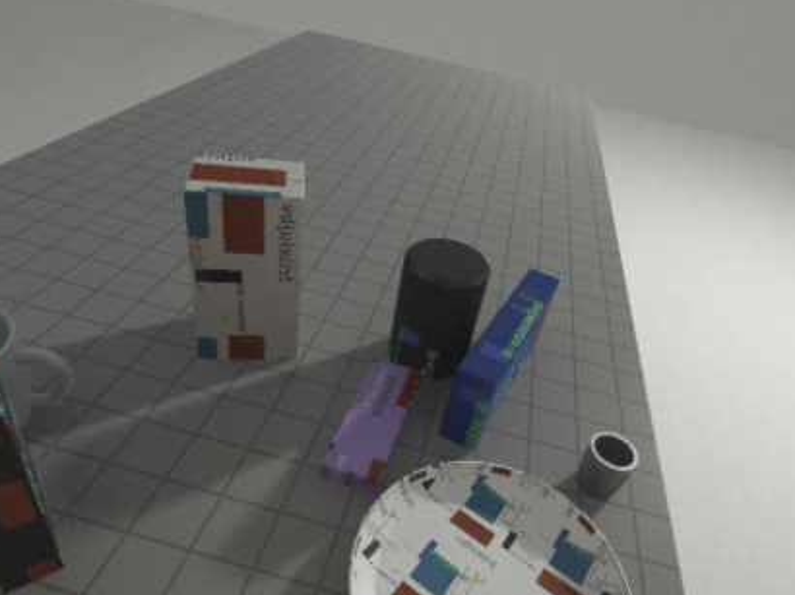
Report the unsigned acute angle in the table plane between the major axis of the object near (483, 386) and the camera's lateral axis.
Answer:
approximately 61°
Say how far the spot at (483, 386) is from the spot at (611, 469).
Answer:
approximately 11.2 cm
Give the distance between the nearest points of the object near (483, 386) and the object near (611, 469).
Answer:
approximately 7.8 cm
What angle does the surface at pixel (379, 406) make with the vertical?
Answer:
approximately 90°
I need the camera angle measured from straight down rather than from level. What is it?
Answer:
approximately 55°
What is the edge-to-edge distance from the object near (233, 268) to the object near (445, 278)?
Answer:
approximately 8.4 cm
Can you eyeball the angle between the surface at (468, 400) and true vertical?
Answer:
approximately 0°
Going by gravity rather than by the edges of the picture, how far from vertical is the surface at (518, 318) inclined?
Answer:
approximately 89°
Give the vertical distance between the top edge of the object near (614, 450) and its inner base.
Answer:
approximately 3.6 cm
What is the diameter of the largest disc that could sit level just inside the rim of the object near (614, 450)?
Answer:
approximately 3.1 cm
